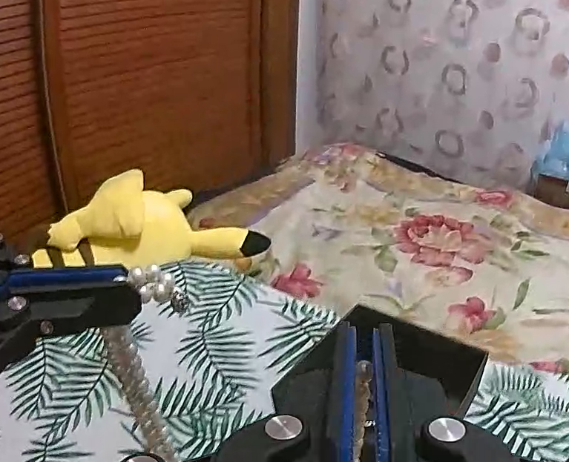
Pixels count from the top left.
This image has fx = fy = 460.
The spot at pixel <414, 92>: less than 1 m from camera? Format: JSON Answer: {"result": false}
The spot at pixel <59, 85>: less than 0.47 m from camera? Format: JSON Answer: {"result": false}
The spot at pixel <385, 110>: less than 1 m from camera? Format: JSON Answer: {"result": false}
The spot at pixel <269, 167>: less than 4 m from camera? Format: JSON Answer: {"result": true}
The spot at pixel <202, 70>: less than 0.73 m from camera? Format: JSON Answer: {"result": false}
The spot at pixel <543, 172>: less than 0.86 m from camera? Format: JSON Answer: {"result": false}
